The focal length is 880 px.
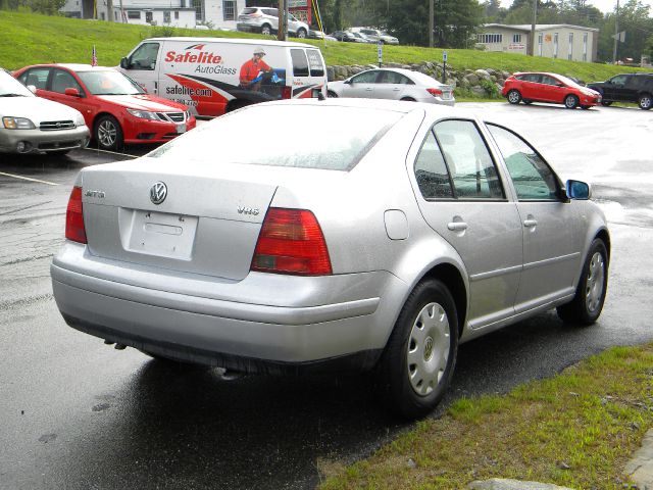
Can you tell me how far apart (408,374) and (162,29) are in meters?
39.8

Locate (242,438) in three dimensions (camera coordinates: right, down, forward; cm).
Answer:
(-41, 93, 422)

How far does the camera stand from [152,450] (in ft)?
13.3

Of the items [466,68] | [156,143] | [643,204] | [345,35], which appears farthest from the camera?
[345,35]

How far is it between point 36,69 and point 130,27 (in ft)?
100

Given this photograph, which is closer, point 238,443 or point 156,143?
point 238,443

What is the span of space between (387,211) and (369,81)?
1063 inches

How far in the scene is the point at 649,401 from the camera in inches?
184

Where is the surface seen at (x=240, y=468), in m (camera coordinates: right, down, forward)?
(-0.38, 0.99, 3.90)

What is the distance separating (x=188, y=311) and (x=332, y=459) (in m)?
0.94

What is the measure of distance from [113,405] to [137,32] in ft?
139

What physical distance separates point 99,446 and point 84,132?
11.8 m

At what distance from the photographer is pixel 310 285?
3.85m

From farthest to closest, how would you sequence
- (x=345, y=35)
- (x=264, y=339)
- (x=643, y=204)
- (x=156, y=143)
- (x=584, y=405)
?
(x=345, y=35), (x=156, y=143), (x=643, y=204), (x=584, y=405), (x=264, y=339)

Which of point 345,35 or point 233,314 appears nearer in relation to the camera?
point 233,314

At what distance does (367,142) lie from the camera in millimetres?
4559

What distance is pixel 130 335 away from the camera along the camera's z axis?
13.7 feet

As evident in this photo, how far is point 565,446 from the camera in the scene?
4031 millimetres

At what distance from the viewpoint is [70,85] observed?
56.1 feet

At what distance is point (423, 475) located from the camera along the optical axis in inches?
149

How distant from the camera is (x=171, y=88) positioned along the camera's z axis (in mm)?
21328

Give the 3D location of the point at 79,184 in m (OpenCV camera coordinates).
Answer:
(-1.29, -0.32, 4.56)

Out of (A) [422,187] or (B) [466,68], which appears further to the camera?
(B) [466,68]
